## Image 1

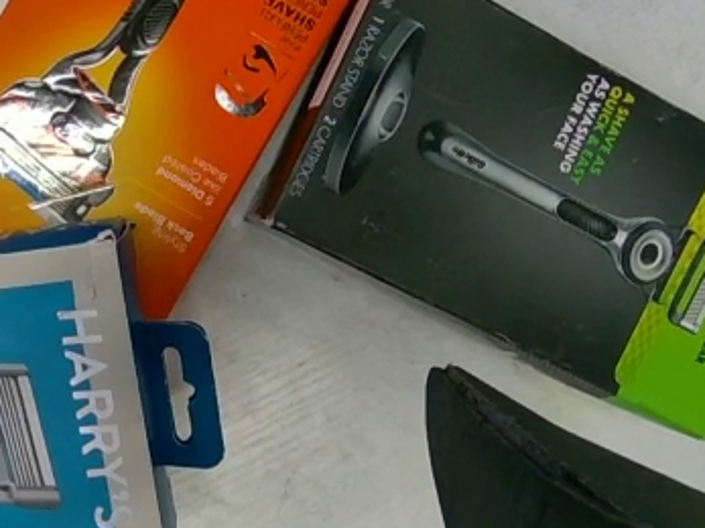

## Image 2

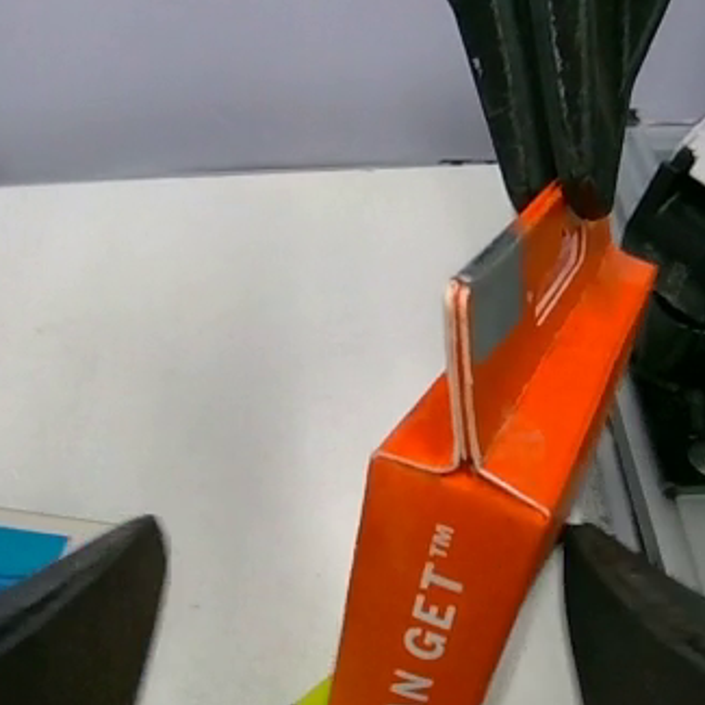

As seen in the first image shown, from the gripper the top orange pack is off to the left.
